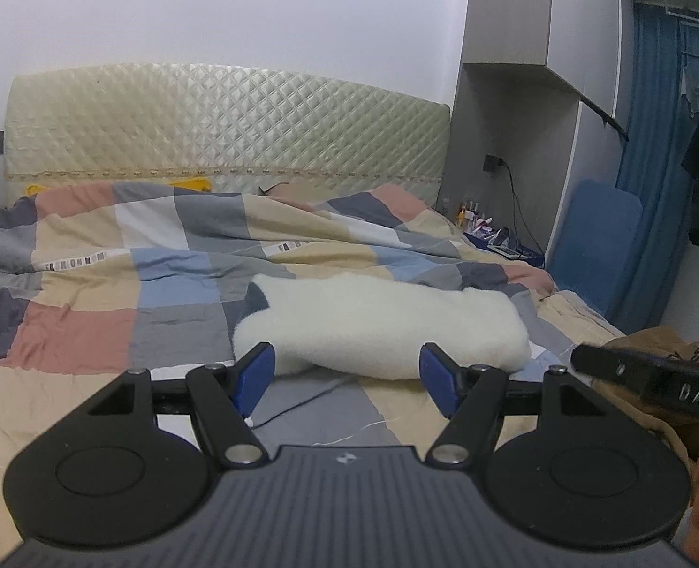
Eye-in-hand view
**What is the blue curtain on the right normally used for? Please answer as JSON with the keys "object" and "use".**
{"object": "blue curtain", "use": "covering a window or opening to block light and give privacy"}

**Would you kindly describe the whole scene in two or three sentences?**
This is a bedroom with a bed against a pale wall, covered in patchwork bedding of blue, grey, yellow and reddish squares, with a soft white item on top. To the right are grey cabinets, a small group of items by the bed, and a blue curtain. A black gripper with two blue-padded fingers fills the foreground.

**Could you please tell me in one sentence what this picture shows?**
The picture shows a bed with a patchwork-patterned cover and a fluffy white item lying on it, seen past a black gripper with blue pads on its fingers.

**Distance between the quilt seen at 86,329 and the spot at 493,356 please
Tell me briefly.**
Roughly 65.6 centimeters.

